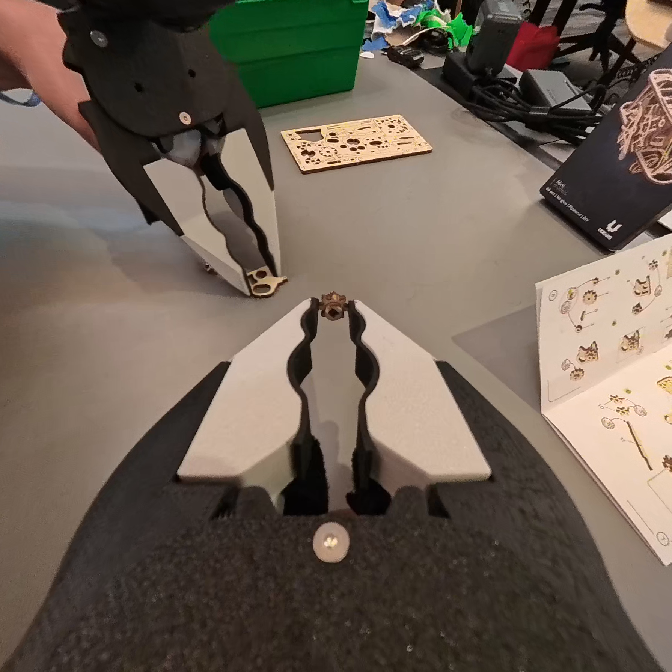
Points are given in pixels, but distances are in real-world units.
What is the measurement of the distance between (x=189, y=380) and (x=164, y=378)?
0.02m

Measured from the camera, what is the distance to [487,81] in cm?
42.6

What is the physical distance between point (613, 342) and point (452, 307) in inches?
4.15

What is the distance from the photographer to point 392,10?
548 mm

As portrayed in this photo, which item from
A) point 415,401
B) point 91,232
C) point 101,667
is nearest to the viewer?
point 101,667

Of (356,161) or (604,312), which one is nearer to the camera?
(604,312)

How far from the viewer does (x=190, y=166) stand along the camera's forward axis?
7.83 inches

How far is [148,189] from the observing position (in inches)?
6.85

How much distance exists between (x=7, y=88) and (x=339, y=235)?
0.25 metres

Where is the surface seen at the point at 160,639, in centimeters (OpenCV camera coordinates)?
(-2.3, 4.0, 4.0)

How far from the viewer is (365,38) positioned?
54.2 cm

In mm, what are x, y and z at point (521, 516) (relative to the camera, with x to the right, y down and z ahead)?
(35, 34, 57)

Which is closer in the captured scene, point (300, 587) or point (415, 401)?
point (300, 587)

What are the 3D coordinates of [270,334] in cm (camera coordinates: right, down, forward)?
(-2.3, -0.1, 10.7)

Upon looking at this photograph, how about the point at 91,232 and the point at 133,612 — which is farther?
the point at 91,232

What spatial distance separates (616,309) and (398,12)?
2.182ft

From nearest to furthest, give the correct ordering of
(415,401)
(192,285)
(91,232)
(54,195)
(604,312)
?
1. (415,401)
2. (604,312)
3. (192,285)
4. (91,232)
5. (54,195)

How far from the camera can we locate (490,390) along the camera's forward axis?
210 mm

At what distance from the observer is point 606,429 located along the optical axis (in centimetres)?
19.5

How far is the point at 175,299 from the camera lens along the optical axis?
0.780ft

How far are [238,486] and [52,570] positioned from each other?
0.557ft

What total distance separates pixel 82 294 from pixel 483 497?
0.29 meters

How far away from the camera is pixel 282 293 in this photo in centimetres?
24.6
